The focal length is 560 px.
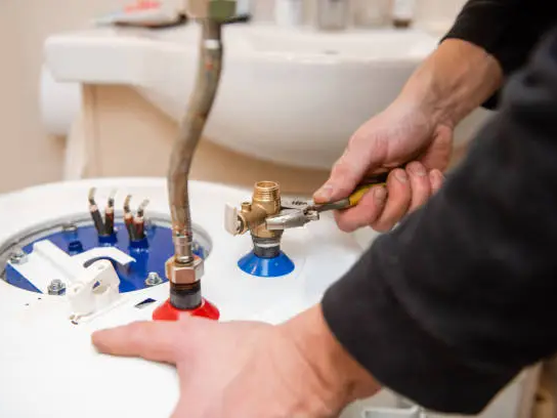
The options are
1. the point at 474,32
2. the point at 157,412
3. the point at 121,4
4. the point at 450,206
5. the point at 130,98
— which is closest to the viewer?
the point at 450,206

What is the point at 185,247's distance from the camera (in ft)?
1.13

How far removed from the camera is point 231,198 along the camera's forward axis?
55cm

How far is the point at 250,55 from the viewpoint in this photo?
557 millimetres

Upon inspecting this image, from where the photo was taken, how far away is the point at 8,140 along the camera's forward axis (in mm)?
917

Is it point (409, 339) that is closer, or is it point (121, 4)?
point (409, 339)

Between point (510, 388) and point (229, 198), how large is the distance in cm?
43

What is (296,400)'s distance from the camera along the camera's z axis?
11.2 inches

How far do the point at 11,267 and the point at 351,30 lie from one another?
0.58 meters

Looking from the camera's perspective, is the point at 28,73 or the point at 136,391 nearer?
the point at 136,391

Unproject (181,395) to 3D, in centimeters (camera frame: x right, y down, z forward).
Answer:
(-5, 10, 30)

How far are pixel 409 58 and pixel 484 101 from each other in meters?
0.08

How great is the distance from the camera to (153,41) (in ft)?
2.07

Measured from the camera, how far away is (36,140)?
93 centimetres

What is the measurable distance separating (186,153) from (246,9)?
1.98 ft

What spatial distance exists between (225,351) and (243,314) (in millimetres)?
67

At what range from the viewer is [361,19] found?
0.85 metres

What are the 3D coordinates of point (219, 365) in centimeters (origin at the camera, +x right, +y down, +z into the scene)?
(-3, 8, 31)

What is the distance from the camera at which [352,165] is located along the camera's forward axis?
467 mm

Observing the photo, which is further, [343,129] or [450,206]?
[343,129]

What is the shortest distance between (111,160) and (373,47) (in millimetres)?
381

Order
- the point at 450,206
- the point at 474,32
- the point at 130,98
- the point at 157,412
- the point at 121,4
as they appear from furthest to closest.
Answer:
the point at 121,4
the point at 130,98
the point at 474,32
the point at 157,412
the point at 450,206

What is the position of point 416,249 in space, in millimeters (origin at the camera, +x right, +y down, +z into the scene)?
(56, 17, 230)
